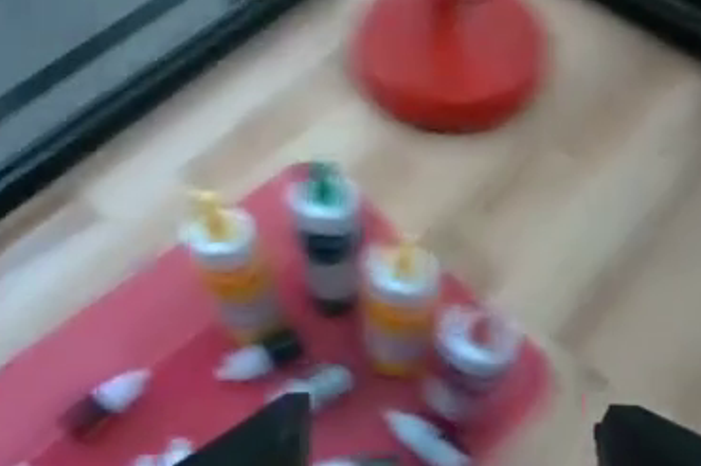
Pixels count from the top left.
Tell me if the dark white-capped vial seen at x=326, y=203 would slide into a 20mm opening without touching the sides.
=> no
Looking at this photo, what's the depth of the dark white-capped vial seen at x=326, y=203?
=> about 286mm
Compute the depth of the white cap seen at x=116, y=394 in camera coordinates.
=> about 325mm
